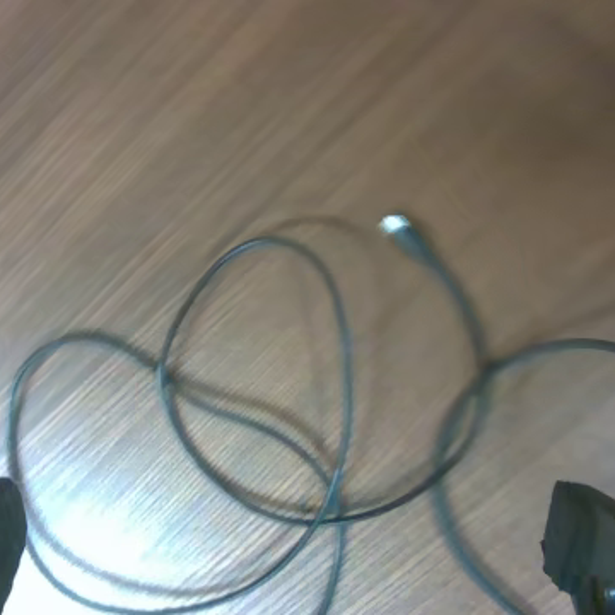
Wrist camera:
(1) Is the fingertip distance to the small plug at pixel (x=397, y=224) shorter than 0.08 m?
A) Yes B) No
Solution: B)
